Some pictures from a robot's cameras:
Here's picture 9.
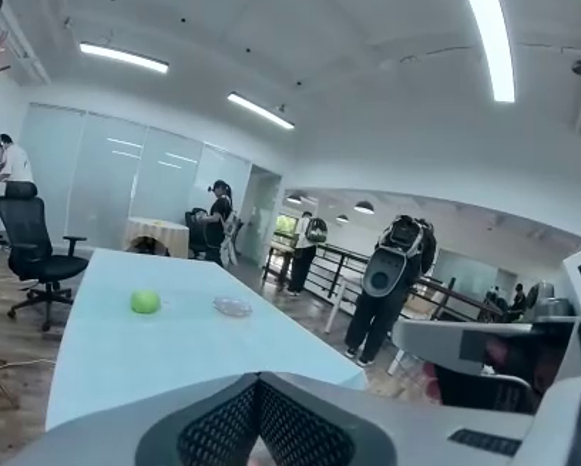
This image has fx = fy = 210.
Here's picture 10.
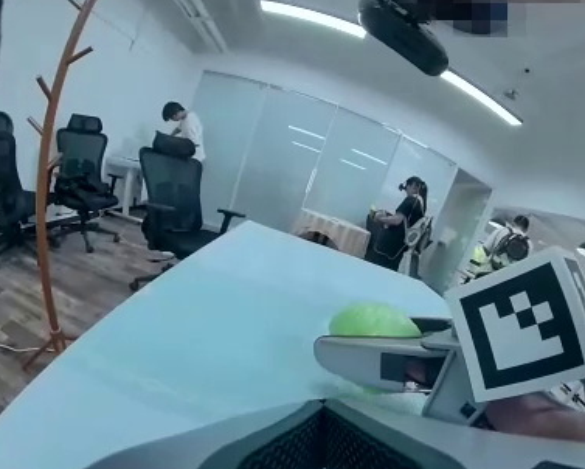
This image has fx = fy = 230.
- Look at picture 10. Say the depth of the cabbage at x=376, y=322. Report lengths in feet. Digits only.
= 0.6
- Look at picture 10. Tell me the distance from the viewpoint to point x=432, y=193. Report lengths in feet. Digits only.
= 11.6
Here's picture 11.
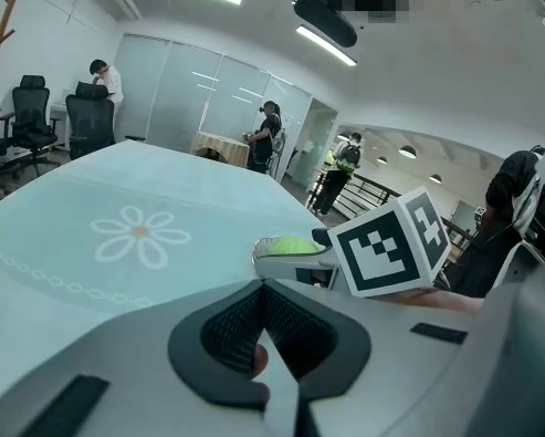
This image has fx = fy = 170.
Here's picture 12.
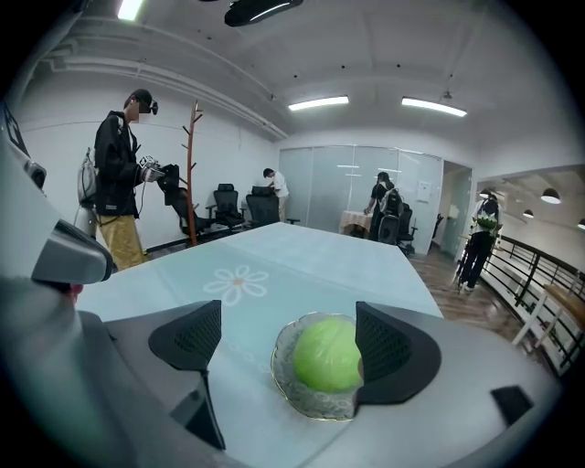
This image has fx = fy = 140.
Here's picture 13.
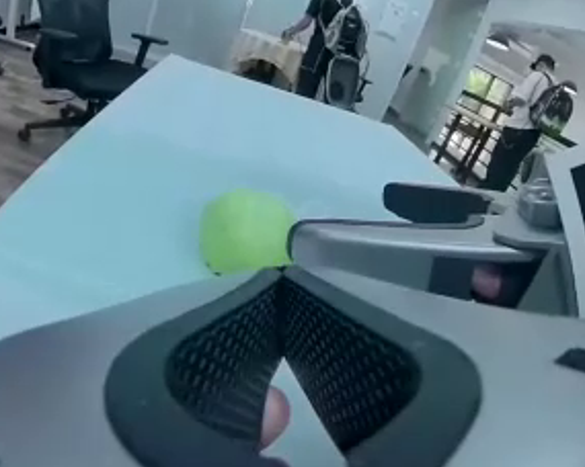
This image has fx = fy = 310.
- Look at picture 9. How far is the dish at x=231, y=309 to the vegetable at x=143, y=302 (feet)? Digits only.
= 1.1
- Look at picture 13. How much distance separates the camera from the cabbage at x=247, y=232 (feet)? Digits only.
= 0.9
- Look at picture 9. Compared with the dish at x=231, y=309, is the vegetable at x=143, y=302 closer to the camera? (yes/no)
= yes
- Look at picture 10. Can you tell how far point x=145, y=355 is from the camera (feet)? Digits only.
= 0.6
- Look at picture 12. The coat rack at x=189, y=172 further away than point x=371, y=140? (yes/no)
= no
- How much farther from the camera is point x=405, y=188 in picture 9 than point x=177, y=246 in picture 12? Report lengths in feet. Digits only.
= 4.0
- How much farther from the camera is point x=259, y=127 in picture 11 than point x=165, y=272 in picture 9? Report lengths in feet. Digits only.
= 7.6
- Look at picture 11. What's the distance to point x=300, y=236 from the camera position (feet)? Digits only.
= 1.4
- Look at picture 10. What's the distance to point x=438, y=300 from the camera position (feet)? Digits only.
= 2.3
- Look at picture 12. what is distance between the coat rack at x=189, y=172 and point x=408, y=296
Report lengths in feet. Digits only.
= 4.5
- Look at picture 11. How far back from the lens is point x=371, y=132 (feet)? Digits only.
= 11.2
